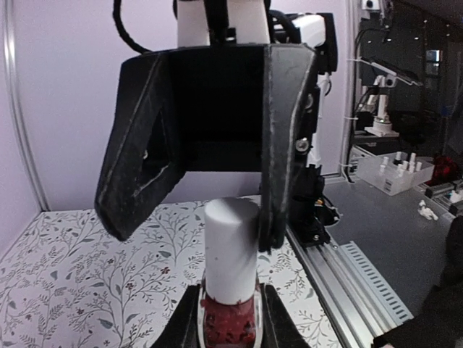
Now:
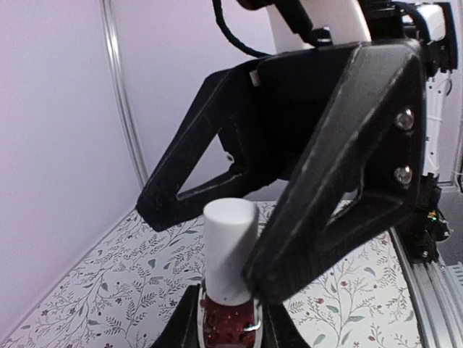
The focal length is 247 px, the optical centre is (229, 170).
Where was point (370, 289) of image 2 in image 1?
[266, 274]
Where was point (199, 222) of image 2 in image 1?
[95, 230]
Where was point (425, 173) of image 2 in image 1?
[307, 164]
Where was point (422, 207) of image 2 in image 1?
[307, 196]
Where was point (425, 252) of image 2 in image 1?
[316, 236]
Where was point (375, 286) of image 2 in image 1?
[270, 271]
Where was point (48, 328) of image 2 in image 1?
out of view
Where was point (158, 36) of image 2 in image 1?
[54, 41]
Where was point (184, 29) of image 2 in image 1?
[80, 35]
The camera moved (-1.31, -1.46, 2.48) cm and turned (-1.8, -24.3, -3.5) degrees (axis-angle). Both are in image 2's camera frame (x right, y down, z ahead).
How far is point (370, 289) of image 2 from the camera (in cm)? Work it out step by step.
In image 1: (266, 274)
Lens distortion: too large to triangulate
Depth by eye: about 33.6 cm
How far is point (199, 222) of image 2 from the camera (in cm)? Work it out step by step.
In image 1: (95, 230)
Lens distortion: too large to triangulate
Depth by eye: about 62.1 cm
